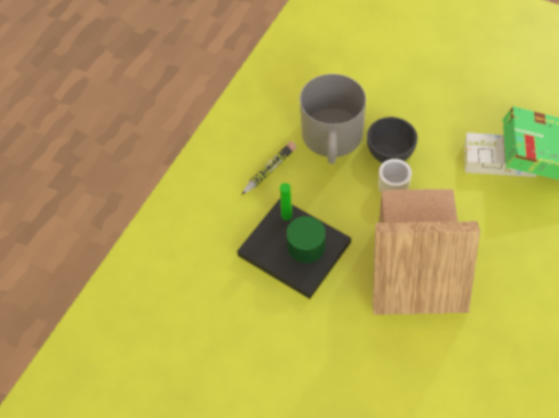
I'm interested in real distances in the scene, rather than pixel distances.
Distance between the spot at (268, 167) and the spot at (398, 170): 150 millimetres
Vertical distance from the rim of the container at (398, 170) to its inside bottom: 27 millimetres
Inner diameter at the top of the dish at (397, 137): 54 millimetres
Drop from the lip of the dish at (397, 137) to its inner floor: 21 millimetres
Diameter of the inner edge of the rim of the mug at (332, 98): 74 millimetres
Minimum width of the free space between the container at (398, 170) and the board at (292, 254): 72 millimetres
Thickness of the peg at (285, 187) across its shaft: 12 millimetres
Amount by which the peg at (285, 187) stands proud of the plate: 57 millimetres
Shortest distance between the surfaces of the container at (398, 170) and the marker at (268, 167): 106 millimetres
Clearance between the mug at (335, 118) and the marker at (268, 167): 13 millimetres
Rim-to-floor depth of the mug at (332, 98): 62 millimetres
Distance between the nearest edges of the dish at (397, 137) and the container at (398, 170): 6 millimetres
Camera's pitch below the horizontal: 58 degrees
